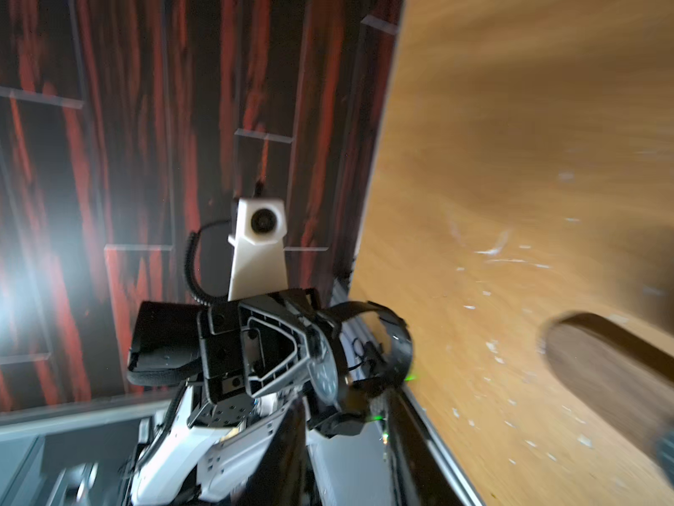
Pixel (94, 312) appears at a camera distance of 22.8 in.
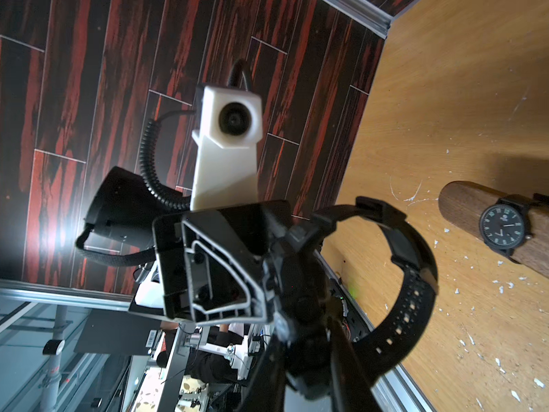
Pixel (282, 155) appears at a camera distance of 30.4 in.
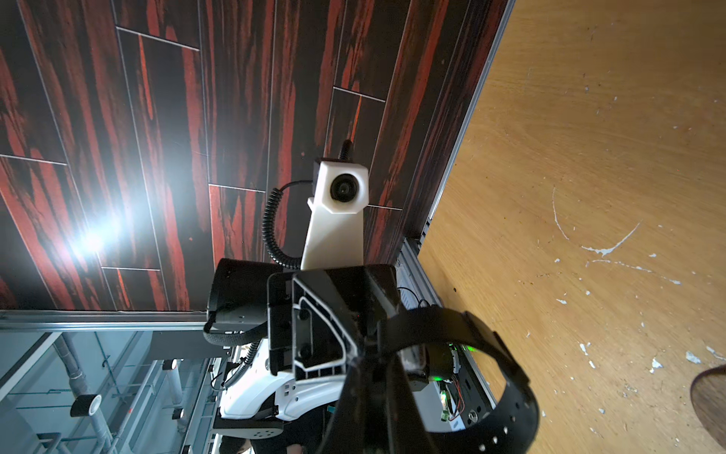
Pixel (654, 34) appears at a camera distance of 9.7 in.
